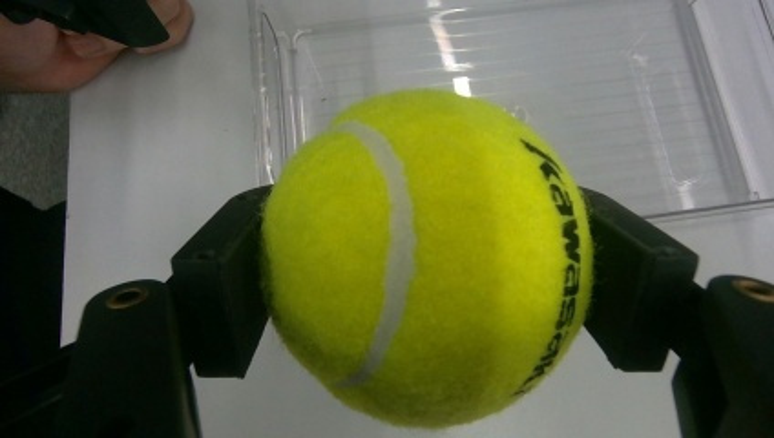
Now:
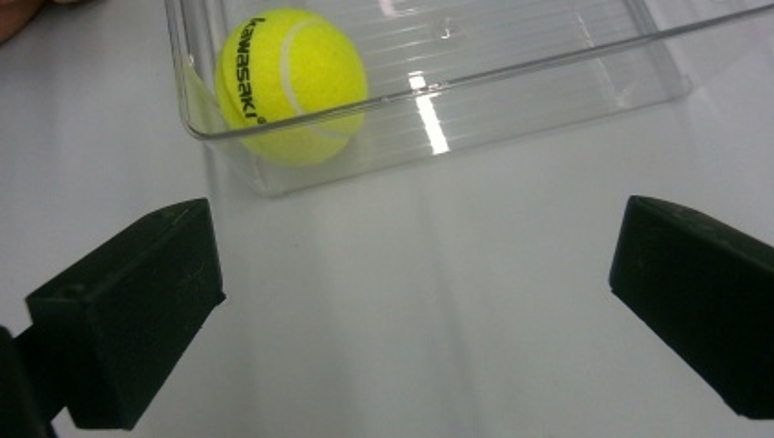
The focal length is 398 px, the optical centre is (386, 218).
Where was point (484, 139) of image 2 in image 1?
hidden
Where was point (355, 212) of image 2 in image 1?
hidden
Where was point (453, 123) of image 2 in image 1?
hidden
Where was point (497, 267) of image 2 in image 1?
hidden
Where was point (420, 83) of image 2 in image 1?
hidden
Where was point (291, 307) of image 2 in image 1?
hidden
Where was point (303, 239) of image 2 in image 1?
hidden
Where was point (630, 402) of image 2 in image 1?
out of view
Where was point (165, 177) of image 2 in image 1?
hidden
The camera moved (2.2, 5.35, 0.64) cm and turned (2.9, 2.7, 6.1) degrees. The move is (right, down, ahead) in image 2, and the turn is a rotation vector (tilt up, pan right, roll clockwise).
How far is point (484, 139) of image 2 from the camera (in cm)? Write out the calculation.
In image 1: hidden, so can't triangulate
Depth by eye: about 21.6 cm
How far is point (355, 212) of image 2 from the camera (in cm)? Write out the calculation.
In image 1: hidden, so can't triangulate
Depth by eye: about 21.1 cm
